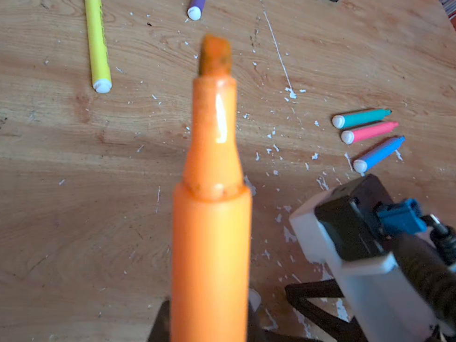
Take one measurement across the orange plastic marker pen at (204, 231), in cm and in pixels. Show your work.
Real size ≈ 1.4 cm
Edge pixels: (173, 230), (249, 233)
Size in pixels = √((249 − 173)² + (233 − 230)²) = 76 px
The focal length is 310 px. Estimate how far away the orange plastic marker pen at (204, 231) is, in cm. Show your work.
Depth = focal length × real size ÷ size in pixels = 310 × 1.4 ÷ 76 = 5.7 cm
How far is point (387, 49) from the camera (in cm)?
53.7
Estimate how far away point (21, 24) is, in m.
0.270
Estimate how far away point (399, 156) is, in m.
0.425
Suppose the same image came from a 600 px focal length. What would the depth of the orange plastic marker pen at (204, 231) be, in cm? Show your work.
Depth = focal length × real size ÷ size in pixels = 600 × 1.4 ÷ 76 = 11.1 cm
